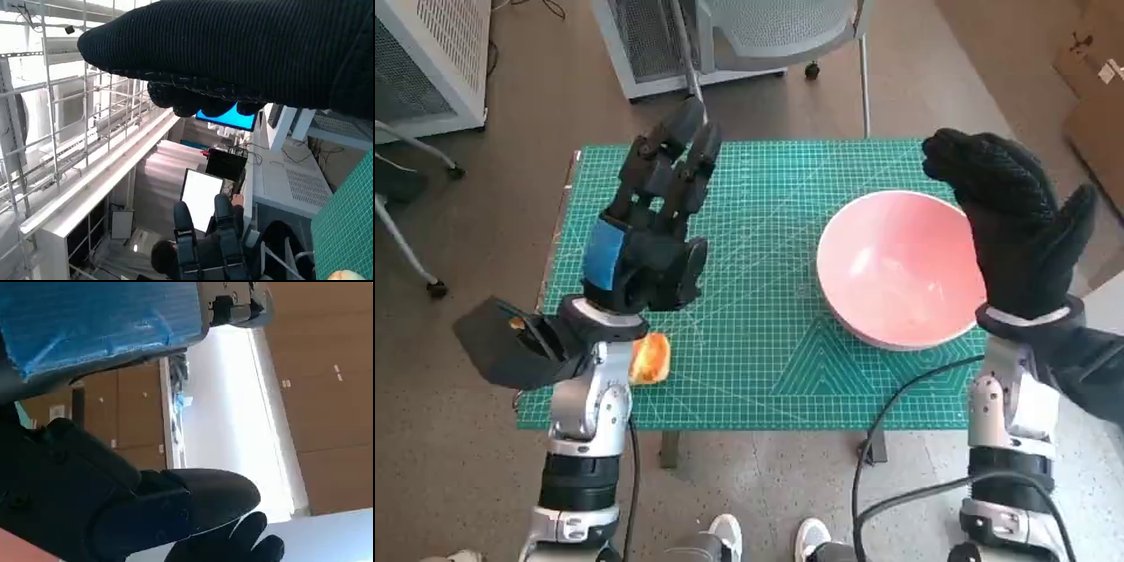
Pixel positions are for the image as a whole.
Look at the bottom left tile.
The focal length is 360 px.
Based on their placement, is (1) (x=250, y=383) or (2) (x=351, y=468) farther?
(1) (x=250, y=383)

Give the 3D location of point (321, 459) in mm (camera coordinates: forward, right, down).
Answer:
(1662, 651, 179)

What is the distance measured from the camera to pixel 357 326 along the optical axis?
2.010m

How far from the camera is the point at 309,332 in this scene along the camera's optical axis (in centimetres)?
202.0

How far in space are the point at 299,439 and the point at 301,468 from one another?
15.8 centimetres

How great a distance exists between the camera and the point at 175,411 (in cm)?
202.8

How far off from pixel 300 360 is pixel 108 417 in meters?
1.087

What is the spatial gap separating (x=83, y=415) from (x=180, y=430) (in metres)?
0.541

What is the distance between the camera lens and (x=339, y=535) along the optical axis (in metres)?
1.000

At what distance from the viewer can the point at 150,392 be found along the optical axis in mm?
1933

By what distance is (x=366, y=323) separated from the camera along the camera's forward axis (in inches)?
79.36

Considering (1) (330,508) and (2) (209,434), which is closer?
(1) (330,508)

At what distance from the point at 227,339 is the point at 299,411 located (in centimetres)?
92.8

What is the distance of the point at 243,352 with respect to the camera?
2.445 metres

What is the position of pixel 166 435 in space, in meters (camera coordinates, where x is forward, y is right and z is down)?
(1.794, -0.095, 0.068)

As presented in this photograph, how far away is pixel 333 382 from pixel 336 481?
56.0 cm

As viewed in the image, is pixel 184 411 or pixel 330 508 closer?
pixel 330 508

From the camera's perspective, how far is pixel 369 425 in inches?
67.43

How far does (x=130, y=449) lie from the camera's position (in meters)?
1.764

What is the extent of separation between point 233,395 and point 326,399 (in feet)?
2.101

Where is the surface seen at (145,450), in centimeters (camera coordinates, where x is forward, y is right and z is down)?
(176.7, -19.5, 13.8)
